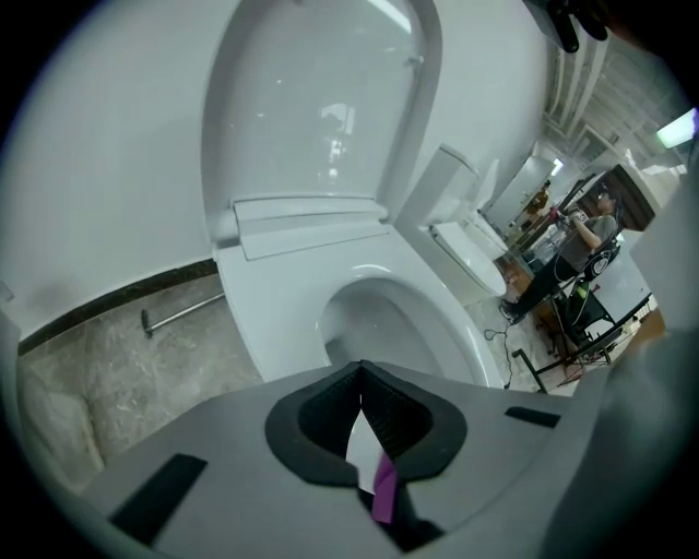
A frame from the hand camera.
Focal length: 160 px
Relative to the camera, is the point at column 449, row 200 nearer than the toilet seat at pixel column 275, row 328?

No.

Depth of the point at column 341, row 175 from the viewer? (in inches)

The camera is separated from the point at column 341, row 175 by 11.6 inches.

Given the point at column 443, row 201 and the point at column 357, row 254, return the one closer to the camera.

Between the point at column 443, row 201 and the point at column 357, row 254, the one that comes first in depth is the point at column 357, row 254.

